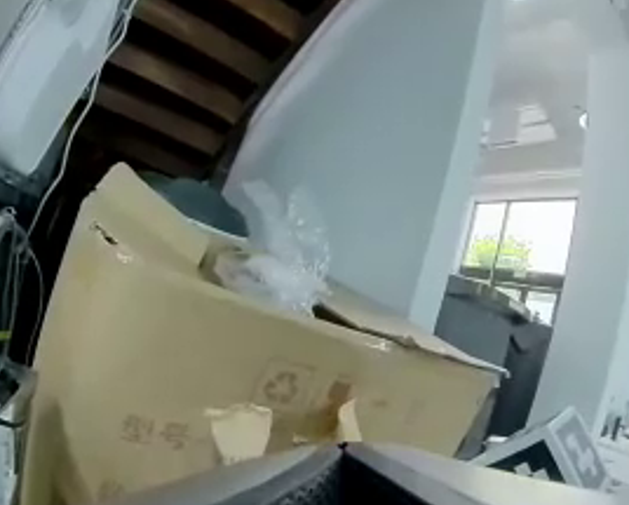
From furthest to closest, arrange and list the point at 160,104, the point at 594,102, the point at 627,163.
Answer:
the point at 160,104
the point at 594,102
the point at 627,163

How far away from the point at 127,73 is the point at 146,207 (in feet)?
4.500

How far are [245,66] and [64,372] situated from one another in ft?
5.765

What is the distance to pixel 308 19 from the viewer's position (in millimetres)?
1527

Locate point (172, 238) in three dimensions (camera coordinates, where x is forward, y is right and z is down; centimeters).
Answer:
(72.4, -30.0, -3.2)

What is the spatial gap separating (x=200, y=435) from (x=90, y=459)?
9.7 cm

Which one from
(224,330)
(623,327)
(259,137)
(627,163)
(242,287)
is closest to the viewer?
(224,330)

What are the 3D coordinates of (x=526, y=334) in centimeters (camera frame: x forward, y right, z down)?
(135.1, 91.3, 34.6)

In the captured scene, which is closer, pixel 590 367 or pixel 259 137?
pixel 590 367

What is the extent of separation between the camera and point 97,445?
24.2cm

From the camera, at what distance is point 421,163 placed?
0.849 metres

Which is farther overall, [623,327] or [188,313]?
[623,327]

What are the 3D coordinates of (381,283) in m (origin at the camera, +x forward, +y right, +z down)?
(0.816, 0.157, 0.071)

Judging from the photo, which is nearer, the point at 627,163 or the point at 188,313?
the point at 188,313

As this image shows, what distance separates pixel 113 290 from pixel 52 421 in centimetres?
13.1

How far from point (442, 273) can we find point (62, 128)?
2.950 ft

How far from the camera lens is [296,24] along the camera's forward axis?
1.536 metres

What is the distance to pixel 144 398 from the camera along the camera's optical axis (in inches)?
10.00

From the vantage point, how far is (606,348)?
3.318ft

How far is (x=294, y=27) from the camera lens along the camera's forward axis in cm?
153.2

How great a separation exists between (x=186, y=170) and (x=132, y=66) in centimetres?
71.8

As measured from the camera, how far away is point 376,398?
1.139ft

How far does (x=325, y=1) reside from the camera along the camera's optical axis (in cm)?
142.4
